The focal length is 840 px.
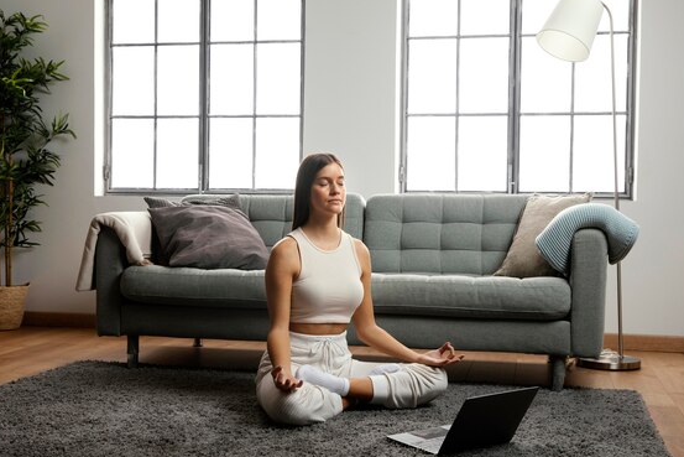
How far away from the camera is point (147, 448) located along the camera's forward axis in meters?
2.42

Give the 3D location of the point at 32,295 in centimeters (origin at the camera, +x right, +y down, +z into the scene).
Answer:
(-203, 44, 550)

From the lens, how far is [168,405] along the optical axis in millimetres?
2974

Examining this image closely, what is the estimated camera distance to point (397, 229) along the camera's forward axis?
425cm

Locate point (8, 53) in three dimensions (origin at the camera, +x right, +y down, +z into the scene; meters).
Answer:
(-2.12, -1.11, 5.32)

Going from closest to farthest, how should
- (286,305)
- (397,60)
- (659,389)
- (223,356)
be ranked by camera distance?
(286,305), (659,389), (223,356), (397,60)

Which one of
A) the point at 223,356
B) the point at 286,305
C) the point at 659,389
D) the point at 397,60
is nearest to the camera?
the point at 286,305

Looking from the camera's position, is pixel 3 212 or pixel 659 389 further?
pixel 3 212

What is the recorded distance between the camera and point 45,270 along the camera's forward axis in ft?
18.0

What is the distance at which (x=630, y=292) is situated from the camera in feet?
15.5

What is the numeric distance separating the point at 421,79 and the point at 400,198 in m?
1.12

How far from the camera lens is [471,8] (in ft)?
16.6

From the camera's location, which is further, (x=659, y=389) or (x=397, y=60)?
(x=397, y=60)

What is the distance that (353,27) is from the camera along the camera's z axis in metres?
5.02

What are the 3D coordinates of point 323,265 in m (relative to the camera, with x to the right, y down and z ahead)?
(-0.06, 0.12, 2.80)

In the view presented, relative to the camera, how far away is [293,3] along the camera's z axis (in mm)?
5274

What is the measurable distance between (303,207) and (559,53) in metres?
2.12

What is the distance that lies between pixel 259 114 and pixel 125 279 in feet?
6.29

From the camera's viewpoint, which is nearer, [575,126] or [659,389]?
[659,389]

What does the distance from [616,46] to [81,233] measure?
3.50 meters

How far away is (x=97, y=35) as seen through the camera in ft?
17.8

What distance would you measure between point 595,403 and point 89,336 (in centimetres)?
304

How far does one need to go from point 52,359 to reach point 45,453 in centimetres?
181
